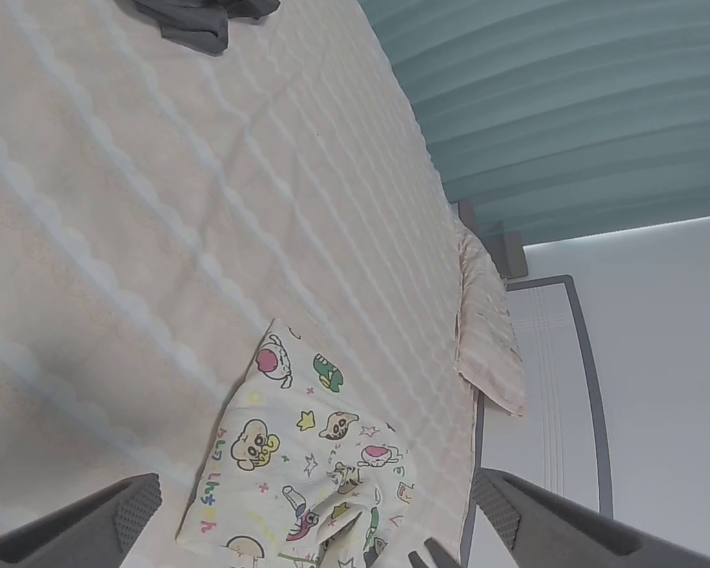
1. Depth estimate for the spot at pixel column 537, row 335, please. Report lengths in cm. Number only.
131.1
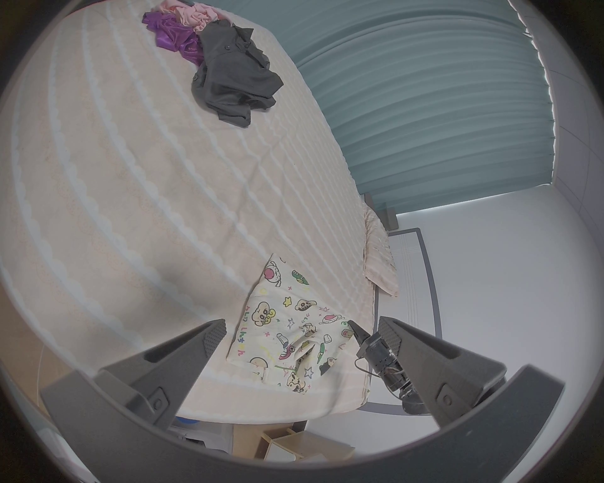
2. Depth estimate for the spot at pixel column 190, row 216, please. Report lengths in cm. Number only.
21.2
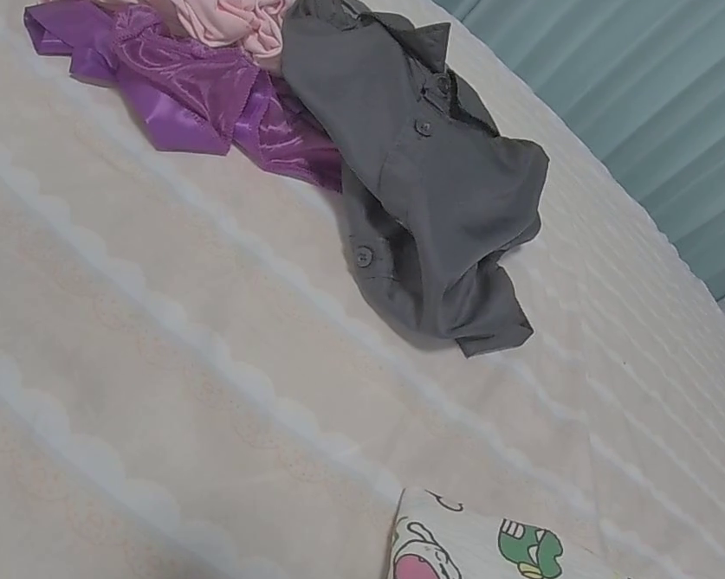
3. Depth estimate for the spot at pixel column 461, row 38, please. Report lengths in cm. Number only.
96.6
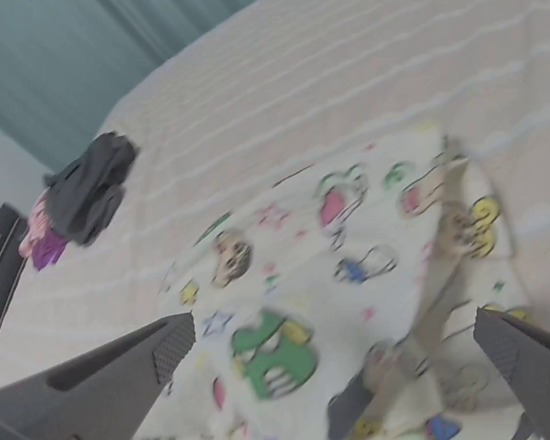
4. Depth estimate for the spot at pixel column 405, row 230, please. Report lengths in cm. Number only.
15.7
